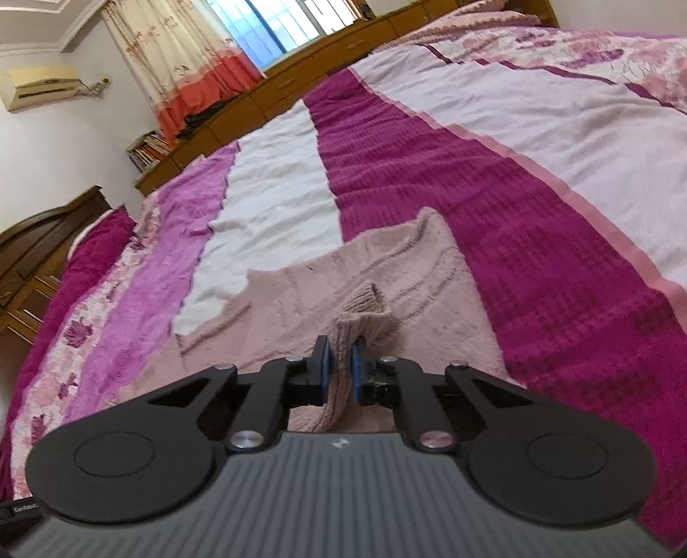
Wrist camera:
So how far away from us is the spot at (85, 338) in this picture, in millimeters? Estimated at 718 mm.
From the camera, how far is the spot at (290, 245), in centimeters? Estimated at 38.5 cm.
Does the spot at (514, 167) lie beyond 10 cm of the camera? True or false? True
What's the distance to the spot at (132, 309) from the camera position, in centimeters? The camera is 61.9 cm from the spot at (132, 309).
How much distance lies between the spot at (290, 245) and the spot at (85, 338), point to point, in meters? ~0.817 m
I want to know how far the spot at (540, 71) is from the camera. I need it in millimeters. About 357 mm.
